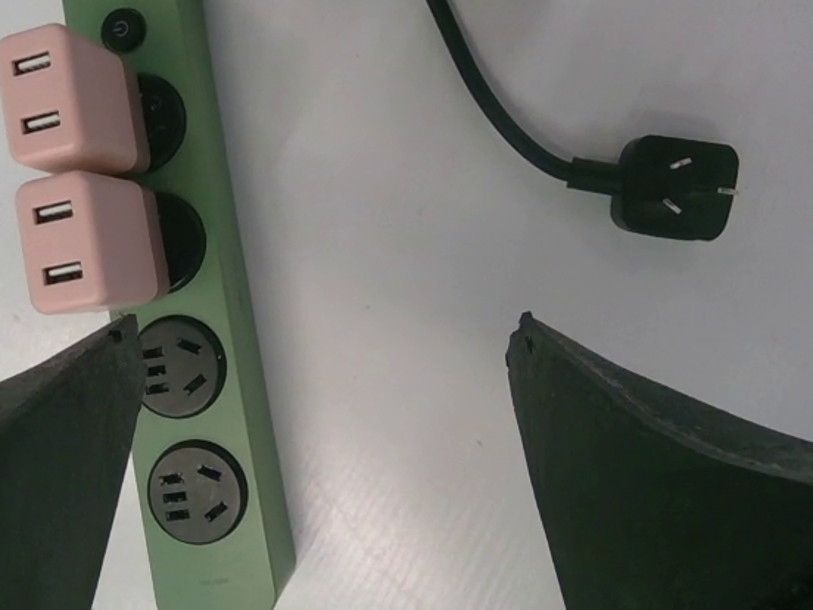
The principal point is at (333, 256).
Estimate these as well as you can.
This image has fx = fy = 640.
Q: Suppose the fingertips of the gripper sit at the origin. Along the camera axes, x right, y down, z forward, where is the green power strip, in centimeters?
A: (-3.9, 9.5, 7.3)
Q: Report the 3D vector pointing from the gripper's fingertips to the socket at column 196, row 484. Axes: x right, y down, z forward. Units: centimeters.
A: (-4.6, 6.3, 7.3)
